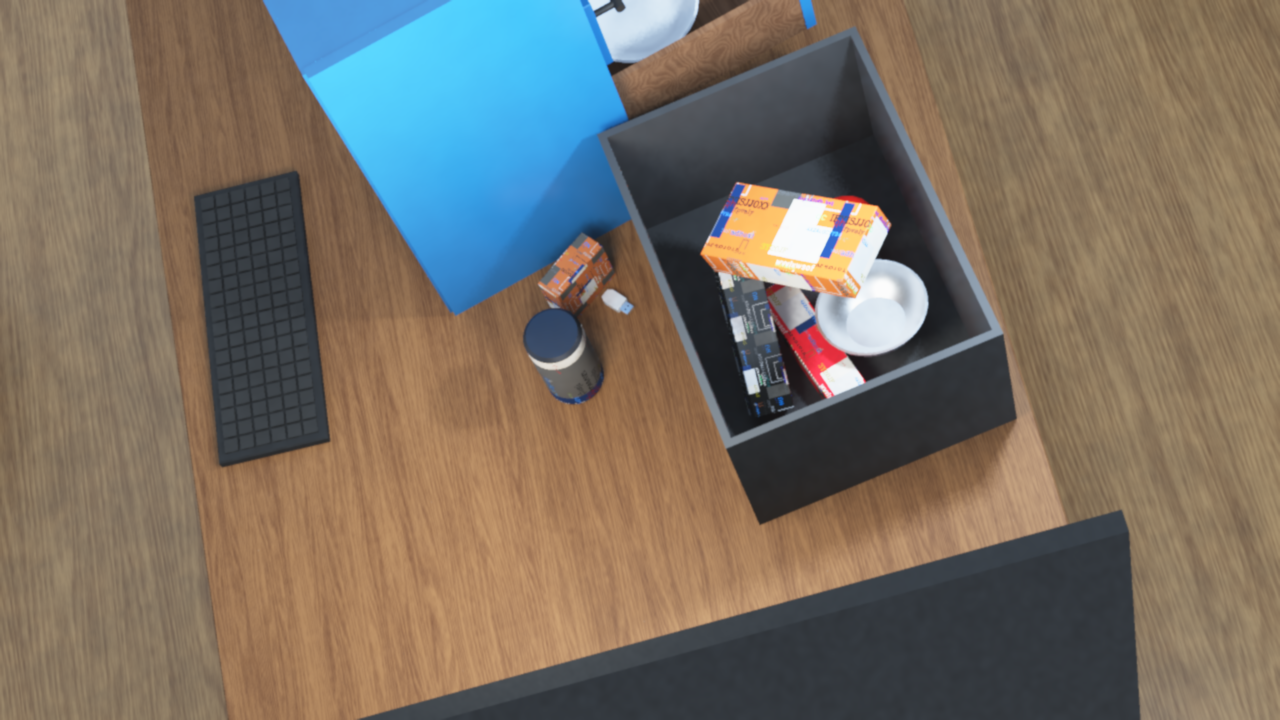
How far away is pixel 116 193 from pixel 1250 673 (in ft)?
6.594

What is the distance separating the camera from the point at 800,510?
267.3cm

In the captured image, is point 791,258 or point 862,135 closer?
point 791,258

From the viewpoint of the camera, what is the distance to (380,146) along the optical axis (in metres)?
2.521

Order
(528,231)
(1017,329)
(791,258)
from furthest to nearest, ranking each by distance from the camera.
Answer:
(1017,329) → (528,231) → (791,258)

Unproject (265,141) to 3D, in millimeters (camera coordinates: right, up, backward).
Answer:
(-455, 265, -3008)

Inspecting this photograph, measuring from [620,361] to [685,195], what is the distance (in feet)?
0.669

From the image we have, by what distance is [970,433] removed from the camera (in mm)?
2658

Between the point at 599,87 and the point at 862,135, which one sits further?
the point at 862,135

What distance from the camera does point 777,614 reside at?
80.94 inches

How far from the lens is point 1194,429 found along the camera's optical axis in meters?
3.625

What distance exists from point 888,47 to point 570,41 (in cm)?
51.3

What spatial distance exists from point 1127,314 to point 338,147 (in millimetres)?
1334

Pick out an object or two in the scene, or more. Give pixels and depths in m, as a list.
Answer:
- box (796,239): 2.581 m
- plug (617,302): 2.811 m

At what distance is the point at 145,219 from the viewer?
13.588ft

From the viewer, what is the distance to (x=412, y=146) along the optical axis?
100.27 inches

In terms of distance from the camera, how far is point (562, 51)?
2533 millimetres

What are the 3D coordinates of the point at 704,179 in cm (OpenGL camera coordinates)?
(7.3, 20.4, -279.9)
